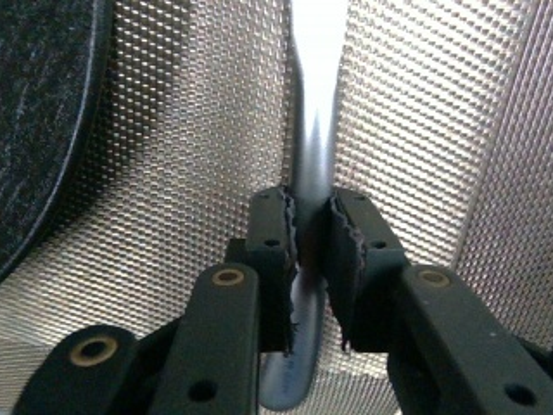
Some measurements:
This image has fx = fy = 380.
Q: what's the gap in depth from point (249,267) to point (470,249)
A. 3.8cm
B. 2.6cm
A: A
Q: camera to point (355,71) distance pls
A. 40.4cm
B. 19.1cm
C. 9.0cm
A: C
Q: Which is the far one, point (458,357) or point (533,128)?
A. point (458,357)
B. point (533,128)
A: B
Q: What's the distance from my viewpoint to point (425,63)?
A. 18.6cm
B. 4.6cm
C. 9.2cm
A: C
Q: Determine whether point (425,386) is positioned at a distance of less than 10cm from the camera.
A. Yes
B. No
A: A
Q: Give an estimate of the distance between point (425,63) and point (355,71).
A: 1.8cm
